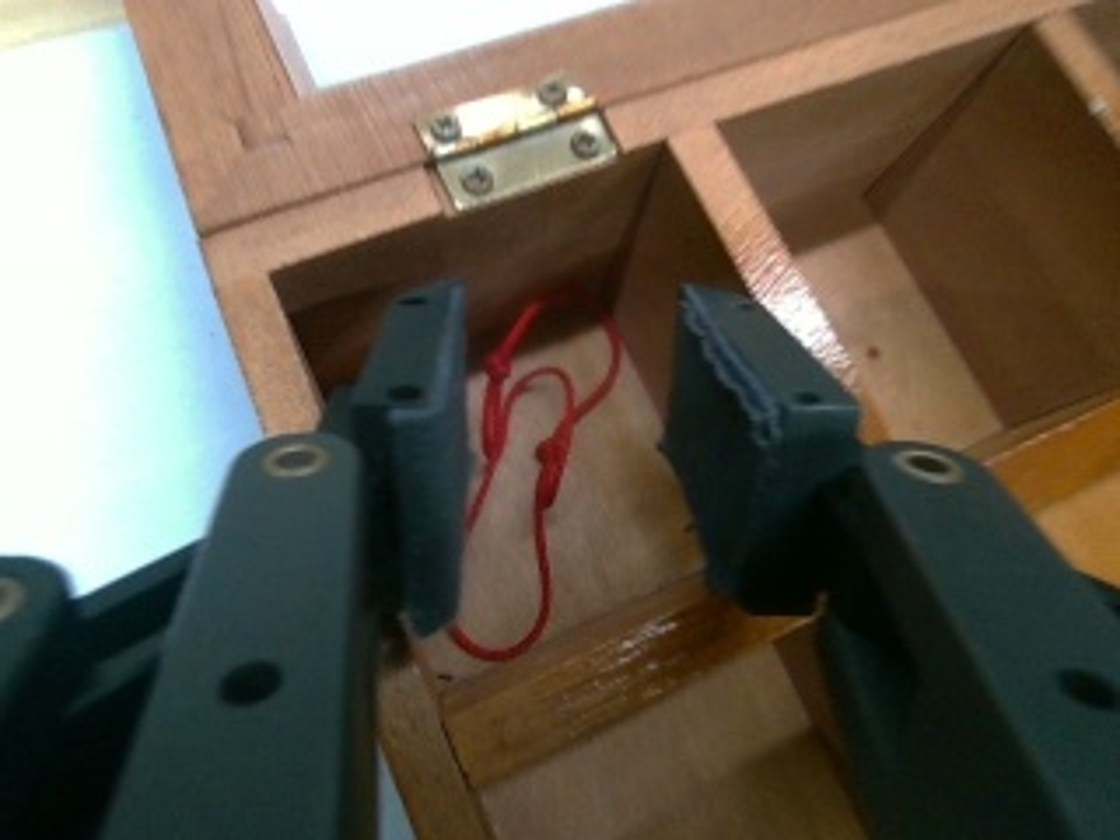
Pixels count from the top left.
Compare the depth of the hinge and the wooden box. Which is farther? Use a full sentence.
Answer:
When the hinge and the wooden box are compared by camera distance, the farther is the wooden box.
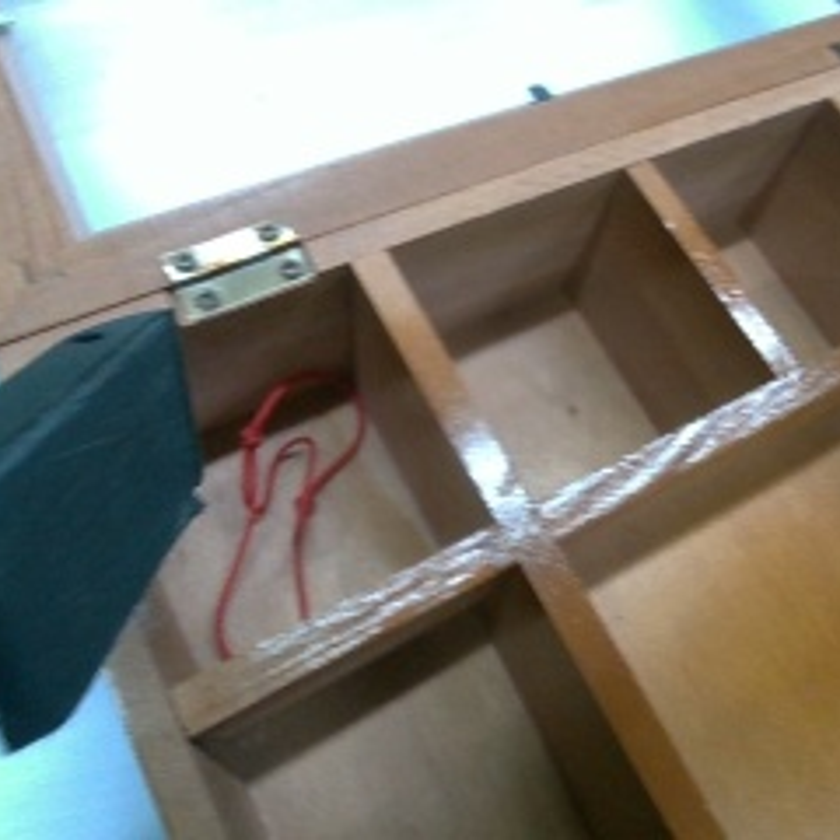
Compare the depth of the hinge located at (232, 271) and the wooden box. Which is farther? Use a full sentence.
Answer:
When the hinge located at (232, 271) and the wooden box are compared by camera distance, the farther is the wooden box.
